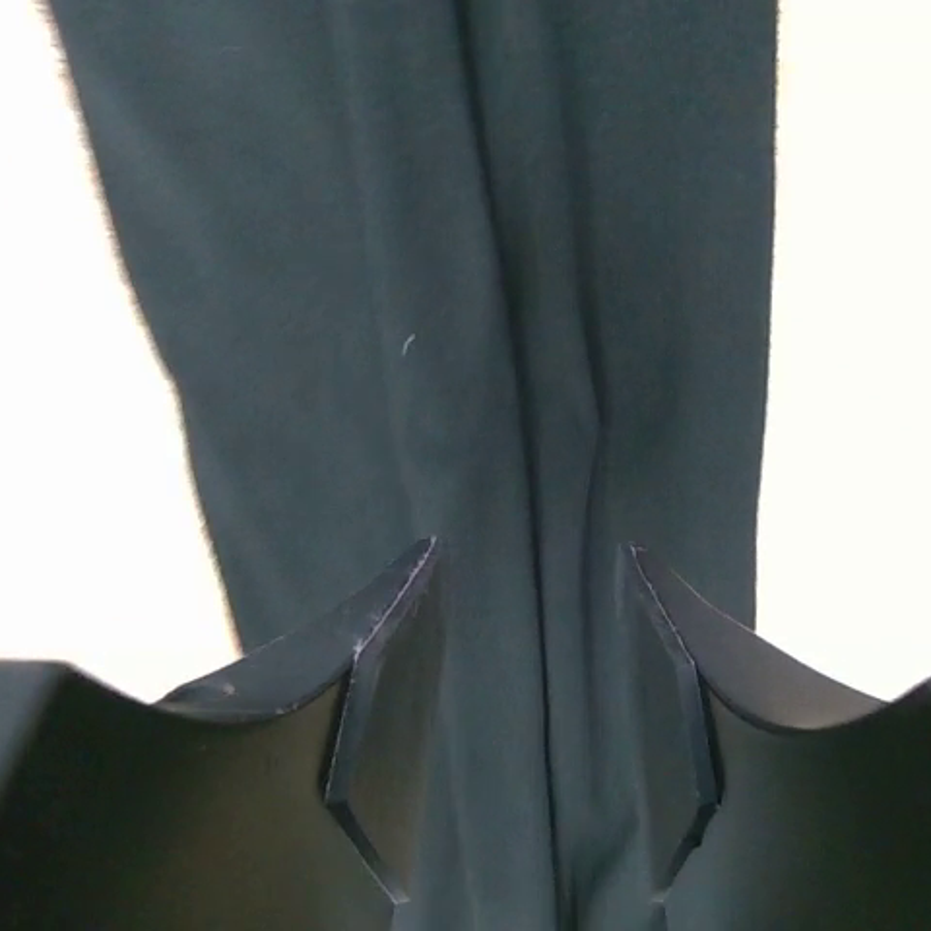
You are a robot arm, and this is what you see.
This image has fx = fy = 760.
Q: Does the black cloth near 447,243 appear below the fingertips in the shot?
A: no
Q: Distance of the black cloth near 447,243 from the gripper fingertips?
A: ~2.9 inches
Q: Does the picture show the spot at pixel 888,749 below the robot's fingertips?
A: yes
